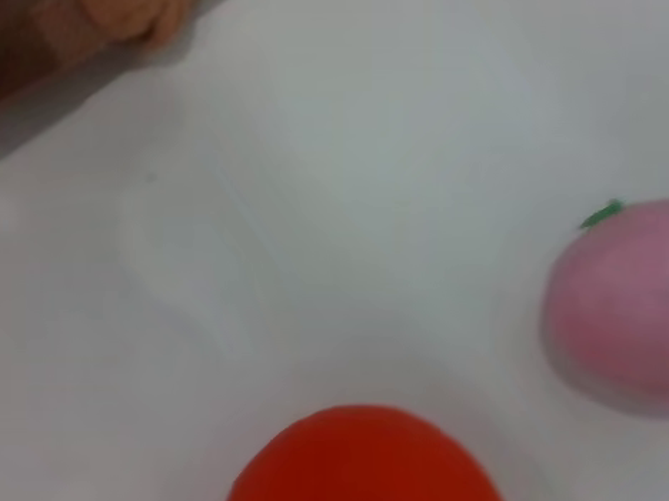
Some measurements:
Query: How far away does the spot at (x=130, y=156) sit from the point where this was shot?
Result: 12.2 in.
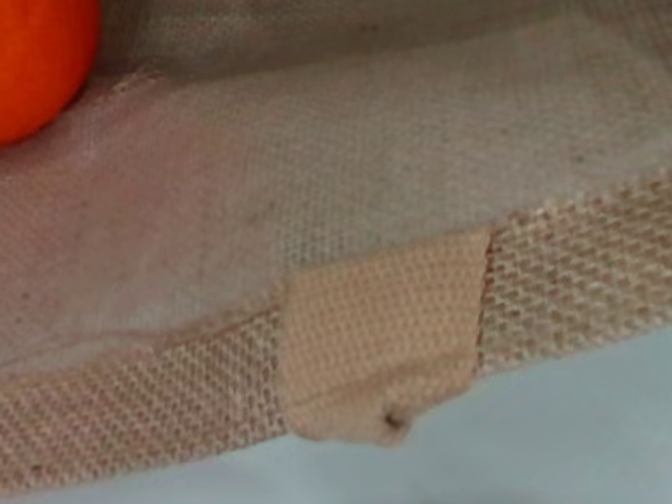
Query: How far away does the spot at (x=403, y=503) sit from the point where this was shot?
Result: 9.6 in.
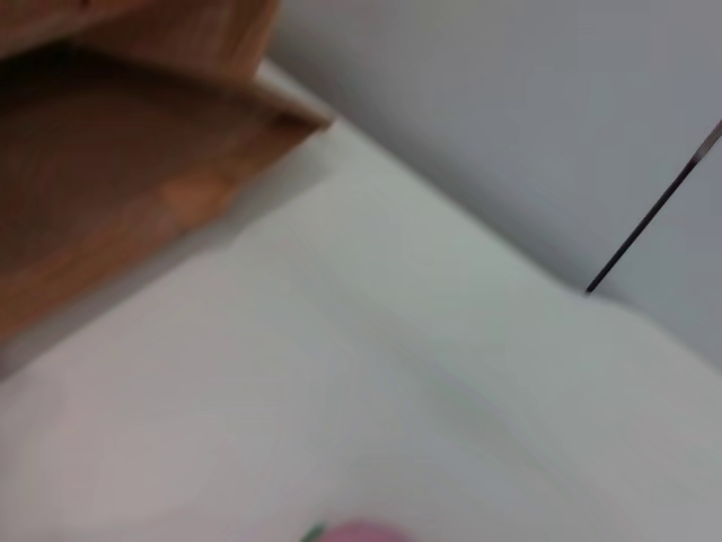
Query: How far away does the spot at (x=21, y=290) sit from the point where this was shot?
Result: 12.9 in.
